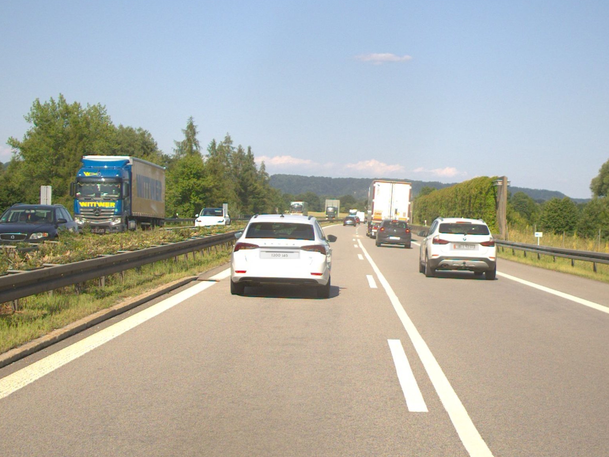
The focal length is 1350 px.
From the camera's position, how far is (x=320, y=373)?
12.6 meters

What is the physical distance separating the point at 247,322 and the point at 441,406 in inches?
302

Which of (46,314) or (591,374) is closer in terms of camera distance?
(591,374)

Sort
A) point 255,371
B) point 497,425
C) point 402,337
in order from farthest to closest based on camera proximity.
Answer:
point 402,337, point 255,371, point 497,425

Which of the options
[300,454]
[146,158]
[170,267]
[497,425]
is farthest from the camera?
[146,158]

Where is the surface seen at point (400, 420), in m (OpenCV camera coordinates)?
(0.70, 1.39, 9.87)

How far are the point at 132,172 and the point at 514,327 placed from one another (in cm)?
5218

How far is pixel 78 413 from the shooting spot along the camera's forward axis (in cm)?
998

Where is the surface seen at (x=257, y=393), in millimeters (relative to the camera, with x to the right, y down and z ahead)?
(-385, 1353, 11205)

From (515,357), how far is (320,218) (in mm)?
8147

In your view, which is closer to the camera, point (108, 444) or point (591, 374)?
point (108, 444)

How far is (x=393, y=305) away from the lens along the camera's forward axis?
22.1 metres

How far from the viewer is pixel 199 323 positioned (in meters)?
17.8

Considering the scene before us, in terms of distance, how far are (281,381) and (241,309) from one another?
852cm

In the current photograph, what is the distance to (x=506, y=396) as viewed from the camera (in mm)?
11172

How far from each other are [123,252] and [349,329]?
22.8ft

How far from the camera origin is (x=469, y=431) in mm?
9525

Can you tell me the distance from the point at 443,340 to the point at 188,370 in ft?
14.4

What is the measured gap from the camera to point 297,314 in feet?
64.8

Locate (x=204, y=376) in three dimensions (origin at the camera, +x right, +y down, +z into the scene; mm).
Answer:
(-920, 1345, 12423)

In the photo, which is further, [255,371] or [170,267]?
[170,267]

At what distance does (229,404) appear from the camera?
10578 mm

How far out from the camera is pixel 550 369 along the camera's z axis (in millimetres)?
13397
